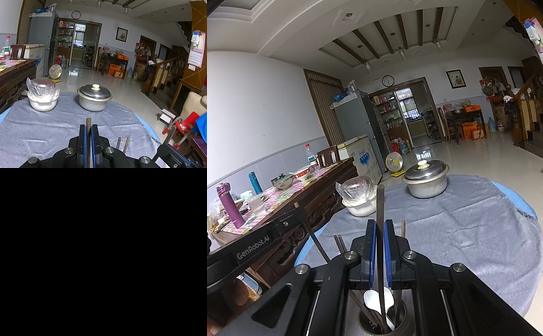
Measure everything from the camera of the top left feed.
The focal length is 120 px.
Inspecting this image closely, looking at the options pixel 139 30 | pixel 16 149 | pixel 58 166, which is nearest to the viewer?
pixel 58 166

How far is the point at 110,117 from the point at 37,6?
3634 mm

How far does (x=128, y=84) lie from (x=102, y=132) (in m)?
3.458

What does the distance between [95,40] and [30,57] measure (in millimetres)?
3462

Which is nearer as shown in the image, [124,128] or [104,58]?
[124,128]

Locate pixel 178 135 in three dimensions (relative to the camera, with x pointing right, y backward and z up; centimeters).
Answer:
(136.3, -158.0, -82.1)

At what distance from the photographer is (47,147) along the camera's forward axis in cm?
34.4

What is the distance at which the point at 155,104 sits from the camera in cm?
271.2

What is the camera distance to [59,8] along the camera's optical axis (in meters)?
3.685

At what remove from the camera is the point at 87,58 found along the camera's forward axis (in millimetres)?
5078

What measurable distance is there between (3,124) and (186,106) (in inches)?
87.79

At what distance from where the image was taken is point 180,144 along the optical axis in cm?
113.4

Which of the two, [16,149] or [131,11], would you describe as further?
[131,11]

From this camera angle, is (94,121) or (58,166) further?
(94,121)

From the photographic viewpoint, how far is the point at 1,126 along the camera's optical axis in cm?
33.2

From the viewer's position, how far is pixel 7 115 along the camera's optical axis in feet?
1.355

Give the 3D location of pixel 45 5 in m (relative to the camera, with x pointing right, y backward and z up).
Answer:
(-1.864, -2.993, 2.888)

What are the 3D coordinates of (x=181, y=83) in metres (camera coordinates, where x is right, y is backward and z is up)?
(1.593, -1.965, 0.063)

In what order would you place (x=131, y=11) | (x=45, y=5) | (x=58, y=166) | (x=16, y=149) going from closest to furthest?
(x=58, y=166), (x=16, y=149), (x=45, y=5), (x=131, y=11)

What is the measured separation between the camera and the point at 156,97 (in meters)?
2.887

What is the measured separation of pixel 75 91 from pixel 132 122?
192.1cm

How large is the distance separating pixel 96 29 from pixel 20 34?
322.7cm

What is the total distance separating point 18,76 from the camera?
605 mm
